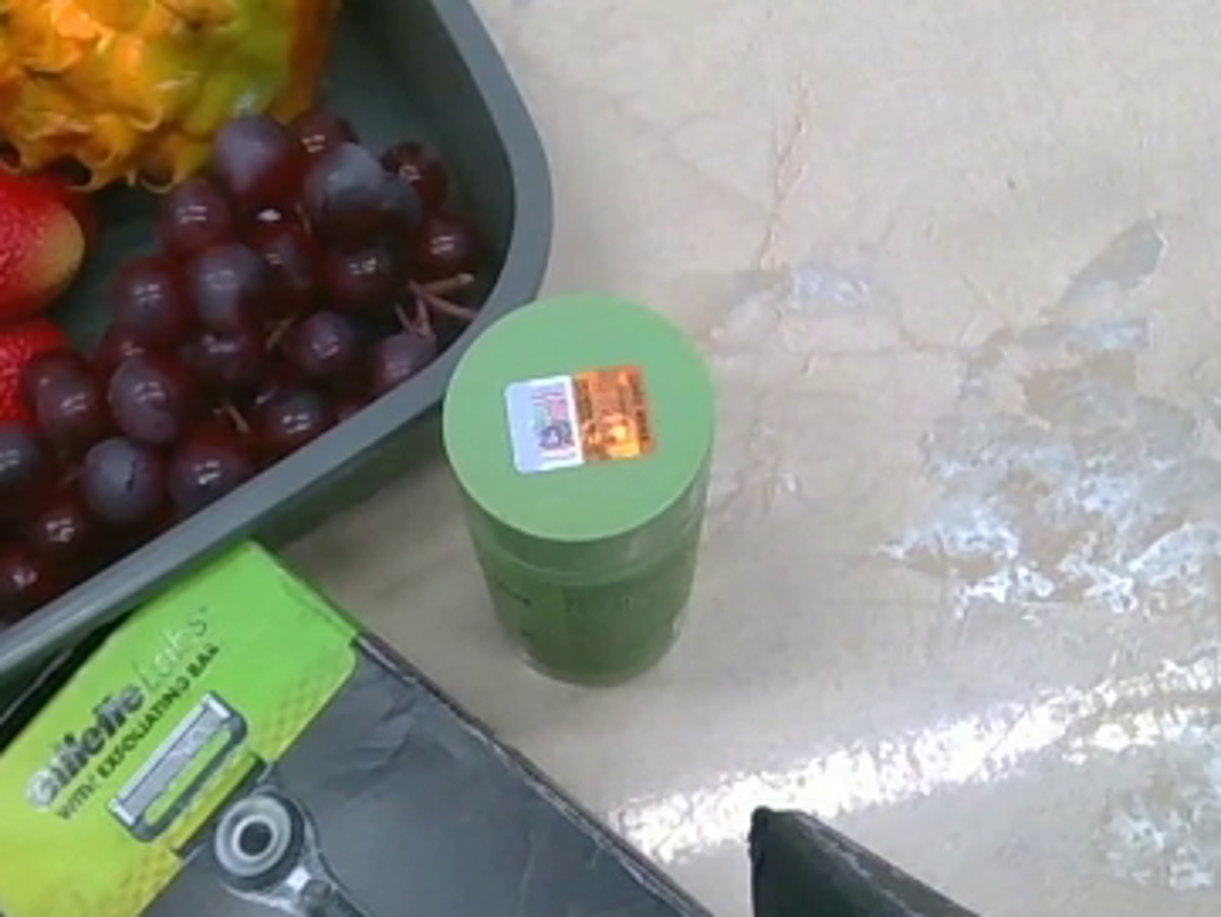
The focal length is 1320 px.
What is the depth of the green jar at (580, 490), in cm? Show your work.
Real size ~ 4.4 cm
Endpoints: (458, 490), (705, 490)
Size in the image = 705 - 458 = 247 px
Distance from the camera = focal length * real size / size in the image = 1320 * 4.4 / 247 = 23.5 cm
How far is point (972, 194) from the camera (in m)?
0.36
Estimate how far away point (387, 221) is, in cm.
31.6
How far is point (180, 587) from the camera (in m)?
0.30
